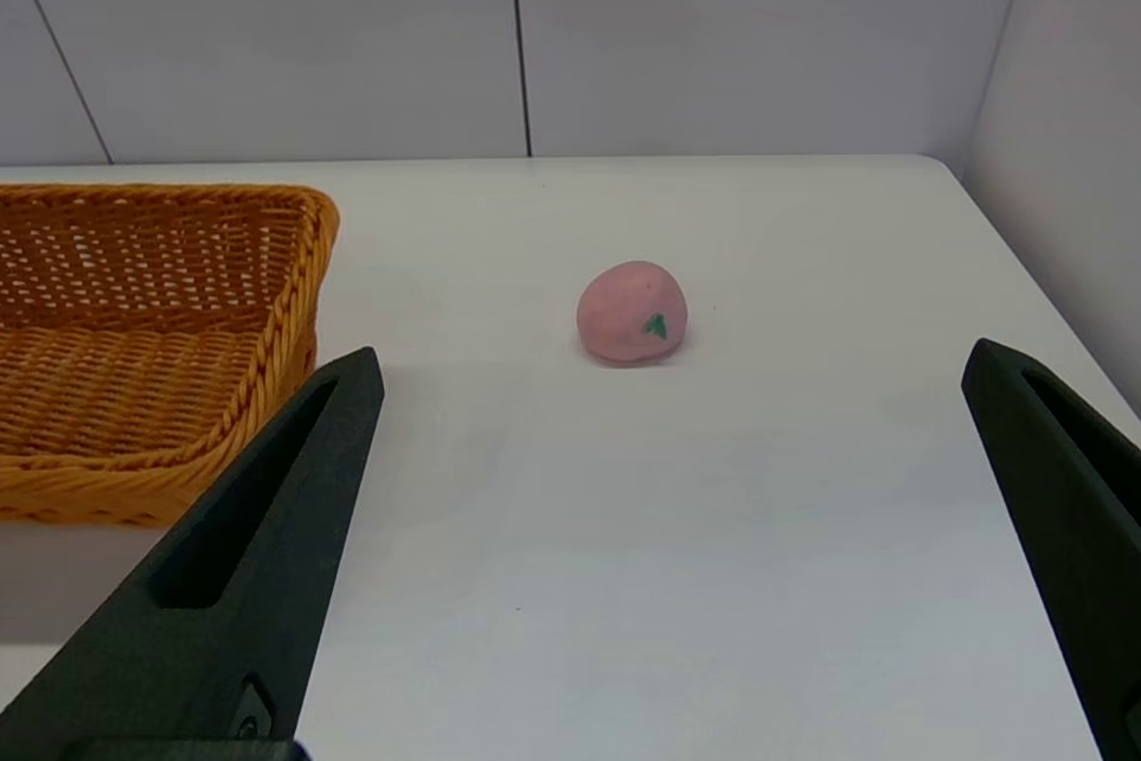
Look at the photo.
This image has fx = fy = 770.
Could you tell me whether the round fuzzy peach would fit into a gap 26 mm wide? no
distance camera the round fuzzy peach ~409 mm
